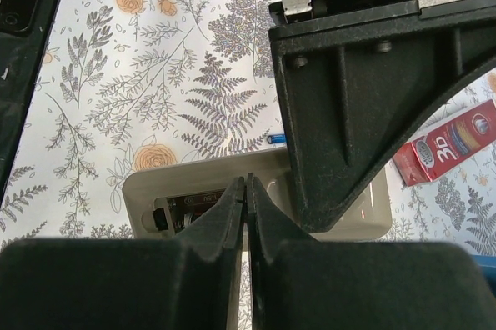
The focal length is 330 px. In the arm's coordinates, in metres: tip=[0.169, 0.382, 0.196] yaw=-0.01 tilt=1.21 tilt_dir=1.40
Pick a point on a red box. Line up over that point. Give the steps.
Red box: at (447, 142)
Spot straight below the gripper: (245, 184)
Error right in the picture ≈ 0.340 m
Error up in the picture ≈ 0.099 m
Picture right, in the arm's axes = (cos(yaw), sin(yaw)) = (cos(-0.01), sin(-0.01)) = (1.000, -0.010)
Picture up, in the arm's axes = (-sin(yaw), cos(yaw)) = (0.010, 1.000)
Move = error right * picture right + error up * picture up = 0.340 * (1.000, -0.010) + 0.099 * (0.010, 1.000) = (0.341, 0.096) m
Goal = tip + move = (0.169, 0.382) + (0.341, 0.096) = (0.510, 0.478) m
Distance to move = sqrt(0.341^2 + 0.096^2) = 0.354 m
Lined up already (within 0.02 m)? 0.354 >= 0.02, so no
